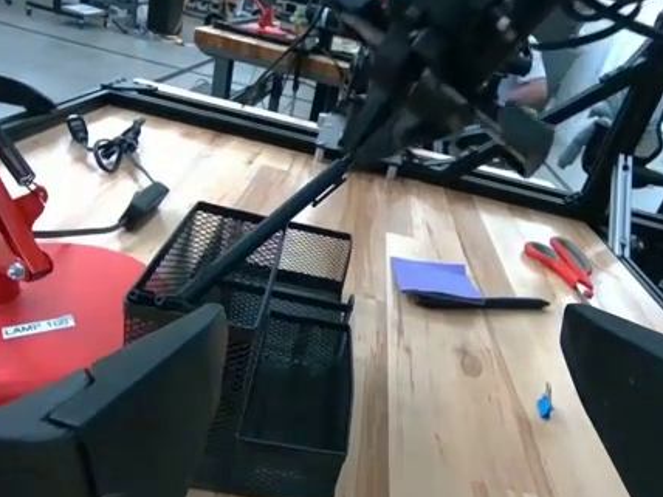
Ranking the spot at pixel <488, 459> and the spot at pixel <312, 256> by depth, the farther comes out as the spot at pixel <312, 256>.
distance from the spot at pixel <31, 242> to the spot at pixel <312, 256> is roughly 20 cm
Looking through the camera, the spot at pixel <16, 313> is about 29 cm away.
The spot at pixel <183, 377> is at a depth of 9 cm.
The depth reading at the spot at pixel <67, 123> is 60 cm.
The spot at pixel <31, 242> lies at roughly 27 cm from the camera.
